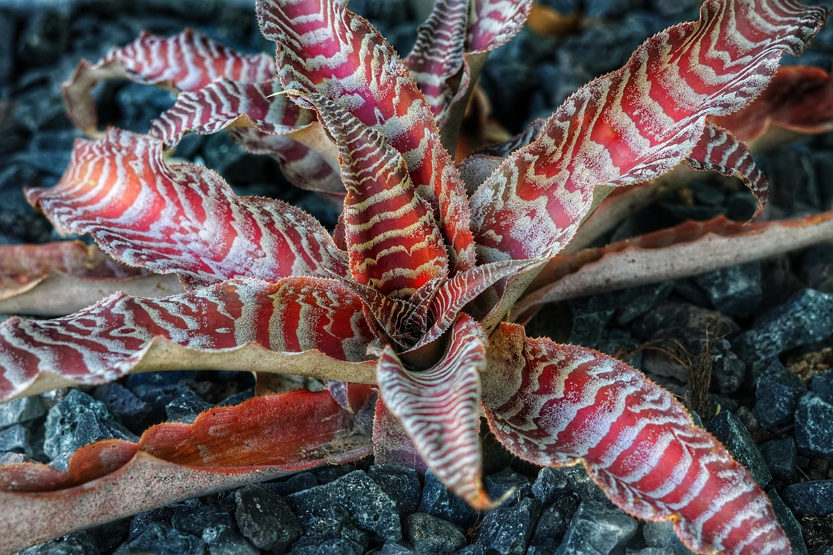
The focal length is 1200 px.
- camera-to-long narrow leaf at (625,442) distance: 38.8 cm
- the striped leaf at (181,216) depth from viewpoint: 44.2 cm
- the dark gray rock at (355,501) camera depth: 41.6 cm
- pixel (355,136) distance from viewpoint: 39.3 cm
